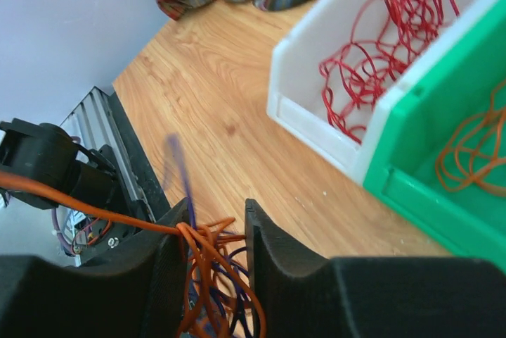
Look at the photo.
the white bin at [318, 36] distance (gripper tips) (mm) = 190
